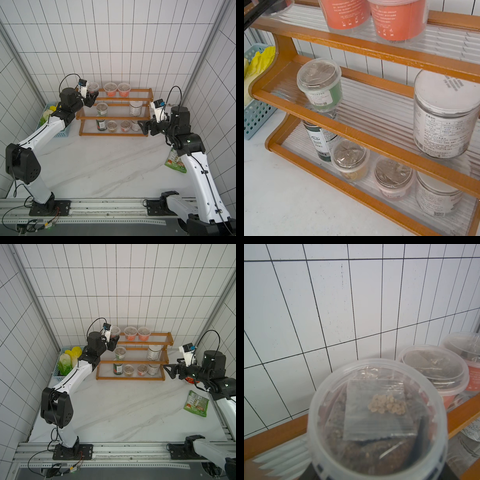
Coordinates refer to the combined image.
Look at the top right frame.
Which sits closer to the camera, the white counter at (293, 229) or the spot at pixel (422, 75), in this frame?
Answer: The spot at pixel (422, 75)
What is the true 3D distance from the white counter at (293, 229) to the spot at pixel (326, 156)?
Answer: Approx. 16 centimetres
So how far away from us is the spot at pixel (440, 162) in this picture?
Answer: Approx. 33 centimetres
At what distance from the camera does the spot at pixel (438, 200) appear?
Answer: Approx. 37 centimetres
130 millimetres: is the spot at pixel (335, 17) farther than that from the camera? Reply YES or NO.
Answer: YES
